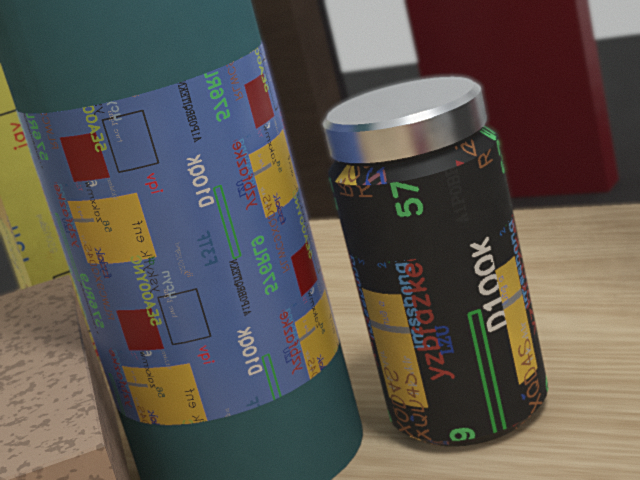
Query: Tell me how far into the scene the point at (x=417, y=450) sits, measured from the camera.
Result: 0.431 meters.
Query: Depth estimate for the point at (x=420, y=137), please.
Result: 0.385 meters.
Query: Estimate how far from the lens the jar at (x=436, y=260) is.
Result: 0.396 meters.
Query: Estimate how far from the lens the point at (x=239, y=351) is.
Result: 0.398 meters.
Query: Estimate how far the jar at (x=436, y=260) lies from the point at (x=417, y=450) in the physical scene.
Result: 0.079 meters.
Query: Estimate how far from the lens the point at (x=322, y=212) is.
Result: 2.390 meters.
